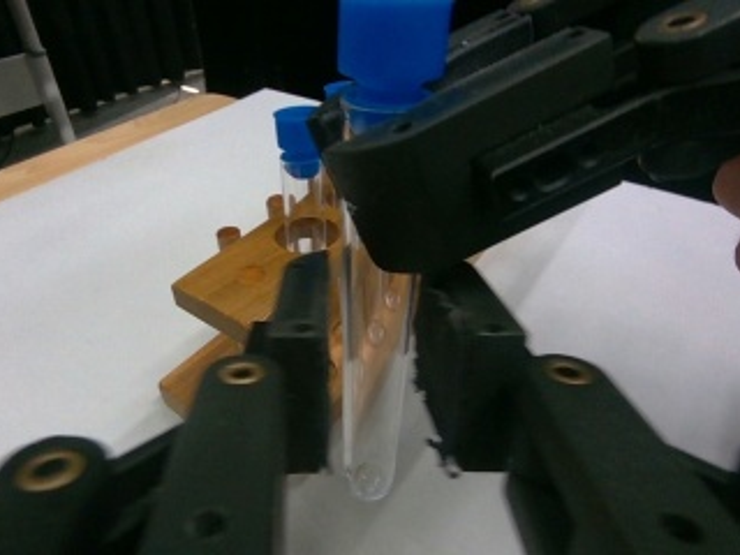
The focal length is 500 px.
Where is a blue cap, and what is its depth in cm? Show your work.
Position in the image: (299, 151)
Endpoints: (293, 106), (301, 178)
Apparent span = sqrt((301 - 293)^2 + (178 - 106)^2) = 72 px
Actual span ≈ 2.2 cm
Depth = focal length * actual span / apparent span = 500 * 2.2 / 72 = 15.3 cm
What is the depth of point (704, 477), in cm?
6.2
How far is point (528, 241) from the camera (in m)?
0.316
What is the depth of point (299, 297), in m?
0.084
